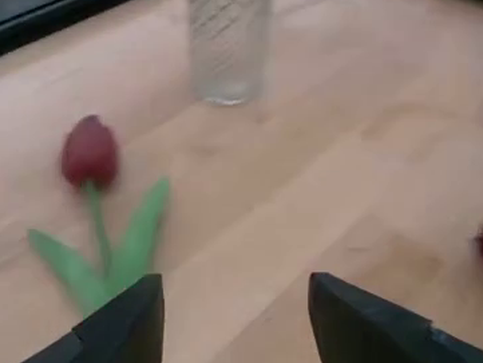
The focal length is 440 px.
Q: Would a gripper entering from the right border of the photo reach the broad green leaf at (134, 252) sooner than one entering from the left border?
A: no
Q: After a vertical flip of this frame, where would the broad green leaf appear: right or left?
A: left
